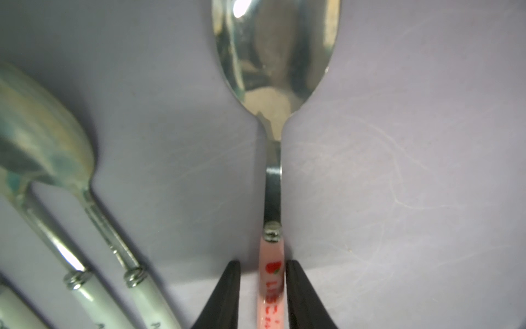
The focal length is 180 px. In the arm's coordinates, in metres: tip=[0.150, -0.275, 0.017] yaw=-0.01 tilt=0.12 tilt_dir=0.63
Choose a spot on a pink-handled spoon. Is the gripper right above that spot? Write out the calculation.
Pink-handled spoon: at (283, 59)
Where the gripper would land: (262, 267)
Offset right in the picture ≈ 0.007 m
Offset up in the picture ≈ 0.090 m
Picture right, in the arm's axes = (cos(yaw), sin(yaw)) = (cos(-0.01), sin(-0.01)) = (1.000, -0.010)
Picture up, in the arm's axes = (-sin(yaw), cos(yaw)) = (0.010, 1.000)
Move = offset right × picture right + offset up × picture up = 0.007 × (1.000, -0.010) + 0.090 × (0.010, 1.000) = (0.008, 0.090) m
Goal = tip + move = (0.150, -0.275) + (0.008, 0.090) = (0.158, -0.185) m
Length of the move = √(0.008² + 0.090²) = 0.090 m
Lined up (within 0.02 m)? 0.090 ≥ 0.02, so no
